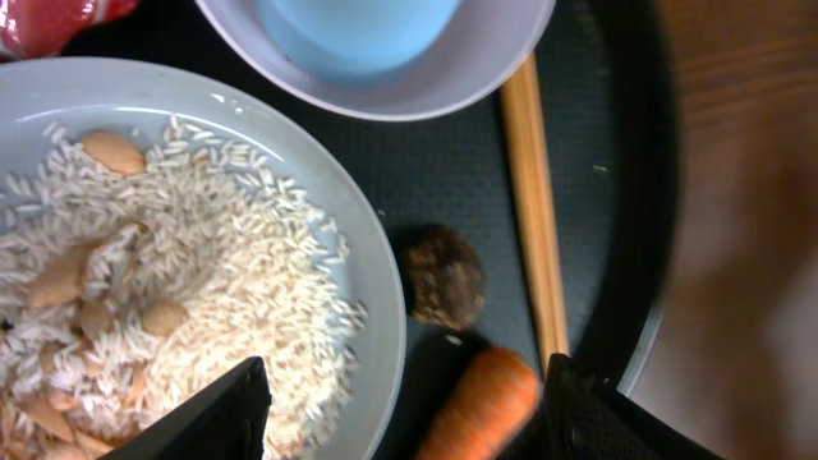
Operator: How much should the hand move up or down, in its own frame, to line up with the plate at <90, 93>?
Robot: up: 54 millimetres
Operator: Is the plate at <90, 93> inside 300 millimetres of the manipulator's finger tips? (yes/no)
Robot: yes
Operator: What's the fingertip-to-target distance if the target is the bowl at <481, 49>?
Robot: 108 millimetres
